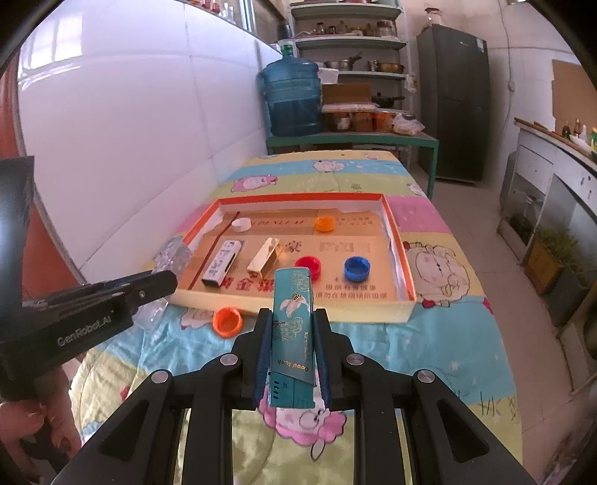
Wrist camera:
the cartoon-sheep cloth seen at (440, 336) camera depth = 18.4 centimeters
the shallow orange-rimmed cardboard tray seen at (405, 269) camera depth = 22.5 centimeters
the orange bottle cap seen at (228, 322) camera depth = 22.7 centimeters
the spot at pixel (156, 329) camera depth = 22.7 centimeters
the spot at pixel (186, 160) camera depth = 44.5 centimeters
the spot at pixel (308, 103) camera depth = 88.9 centimeters
